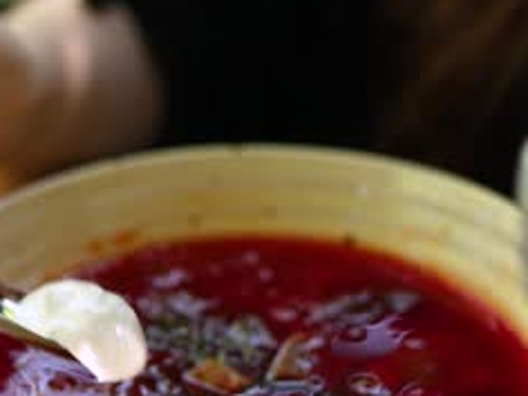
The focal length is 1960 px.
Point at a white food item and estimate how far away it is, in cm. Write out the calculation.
Pixel: (88, 327)
Opposite edges: (27, 294), (146, 361)
Span in the image = √((146 − 27)² + (361 − 294)²) = 137 px
Actual span ≈ 4.5 cm
Distance = focal length × actual span ÷ span in the image = 1960 × 4.5 ÷ 137 = 64.4 cm
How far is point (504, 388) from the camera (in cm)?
64.9
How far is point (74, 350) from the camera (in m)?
0.640
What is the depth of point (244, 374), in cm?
65.3
